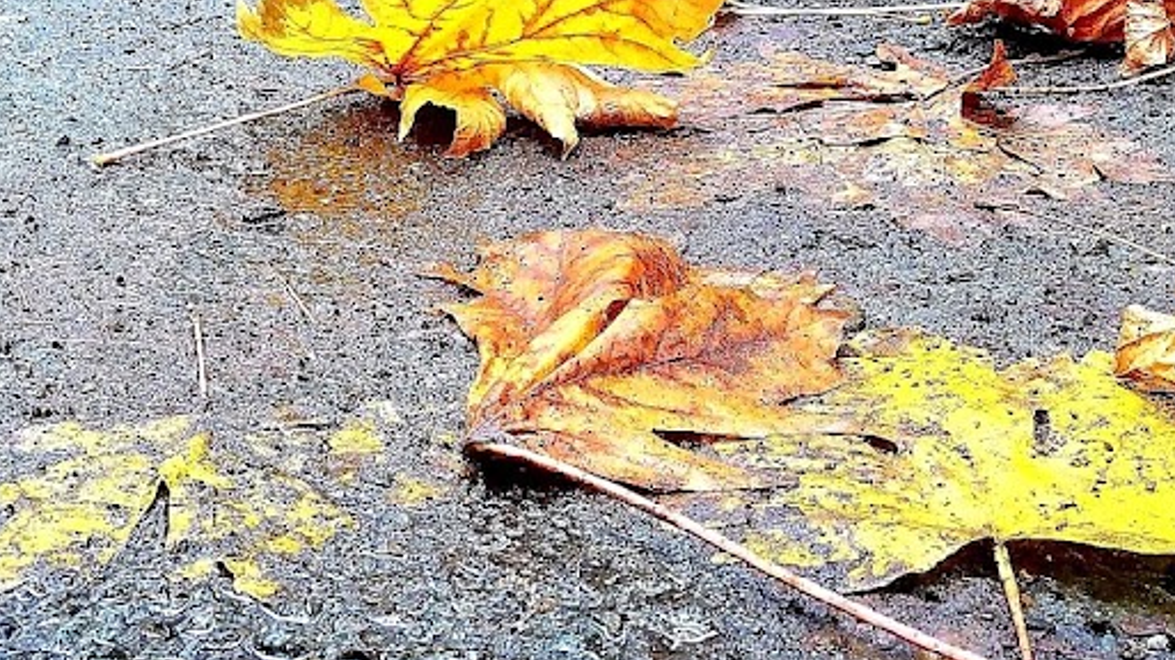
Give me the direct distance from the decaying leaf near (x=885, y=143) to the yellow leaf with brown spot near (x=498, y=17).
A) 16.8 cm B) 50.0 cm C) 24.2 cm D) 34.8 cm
A
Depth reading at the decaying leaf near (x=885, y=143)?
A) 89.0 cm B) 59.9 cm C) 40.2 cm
A
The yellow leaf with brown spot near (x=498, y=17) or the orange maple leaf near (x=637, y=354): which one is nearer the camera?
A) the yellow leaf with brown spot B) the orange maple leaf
B
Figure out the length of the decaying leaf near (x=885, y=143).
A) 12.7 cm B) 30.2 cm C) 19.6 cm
C
